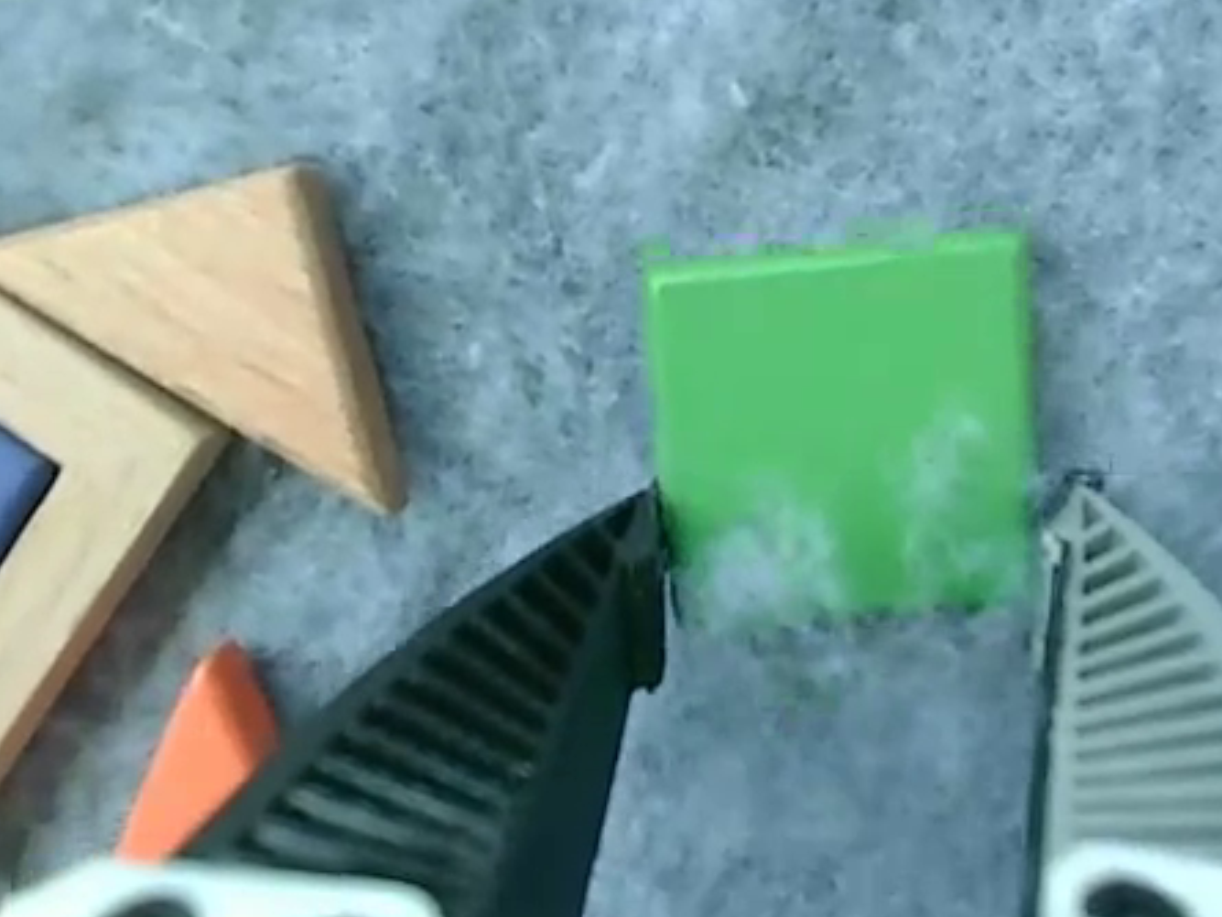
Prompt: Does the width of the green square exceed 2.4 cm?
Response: Yes.

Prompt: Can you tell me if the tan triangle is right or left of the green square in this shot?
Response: Left.

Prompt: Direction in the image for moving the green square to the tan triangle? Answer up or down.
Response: Up.

